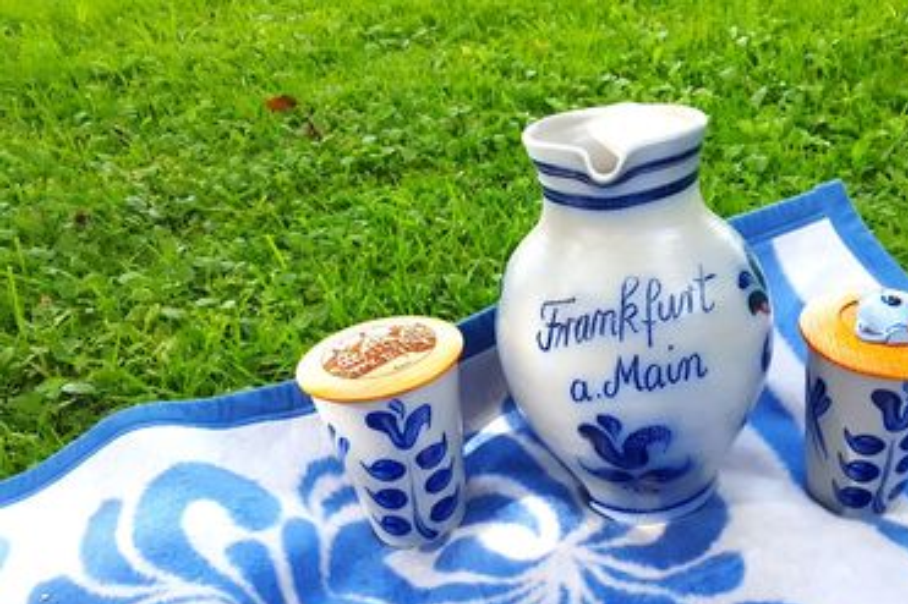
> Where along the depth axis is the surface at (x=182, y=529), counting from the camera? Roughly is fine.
96 centimeters
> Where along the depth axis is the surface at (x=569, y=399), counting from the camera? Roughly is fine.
86 centimeters
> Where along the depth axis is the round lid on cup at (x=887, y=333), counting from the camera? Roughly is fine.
88 centimeters
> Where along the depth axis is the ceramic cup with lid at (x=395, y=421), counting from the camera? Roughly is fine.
88 centimeters
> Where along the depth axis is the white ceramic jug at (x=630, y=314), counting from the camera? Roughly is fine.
84 centimeters
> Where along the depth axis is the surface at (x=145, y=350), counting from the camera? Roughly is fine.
119 centimeters
